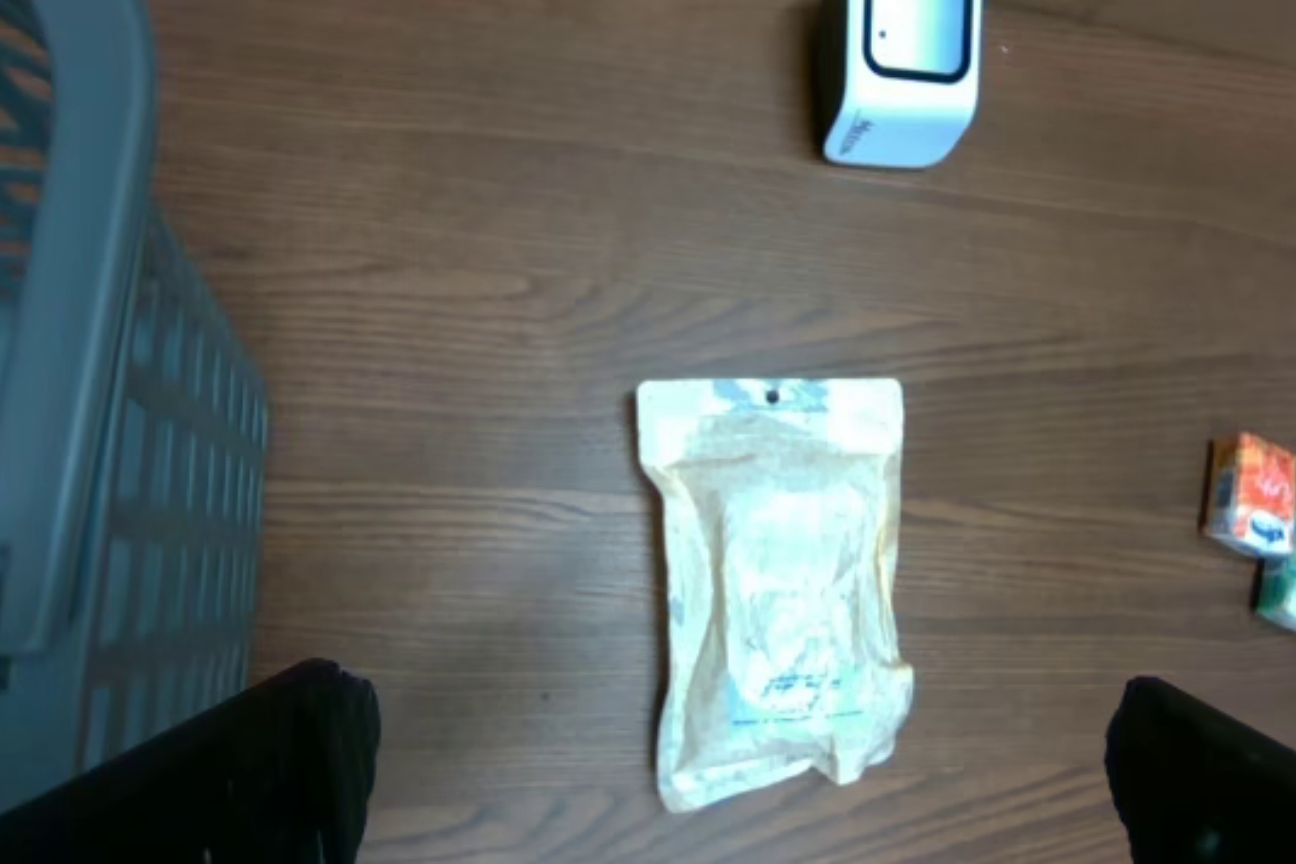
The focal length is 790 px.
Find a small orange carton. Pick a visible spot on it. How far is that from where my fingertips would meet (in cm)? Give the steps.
Where the fingertips would meet: pixel (725, 708), depth ≈ 9.5 cm
Small orange carton: pixel (1251, 513), depth ≈ 52.9 cm
Ahead = object depth - fingertip depth = 52.9 - 9.5 = 43.4 cm
Right of the fingertips ≈ 35.1 cm
Down from the fingertips ≈ 2.3 cm
Distance = √(ahead² + right² + down²) = √(43.4² + 35.1² + 2.3²) = 55.9 cm
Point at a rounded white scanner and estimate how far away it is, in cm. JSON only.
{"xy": [901, 35], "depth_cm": 46.9}
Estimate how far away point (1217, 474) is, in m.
0.548
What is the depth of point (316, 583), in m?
0.398
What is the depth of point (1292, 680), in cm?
54.8
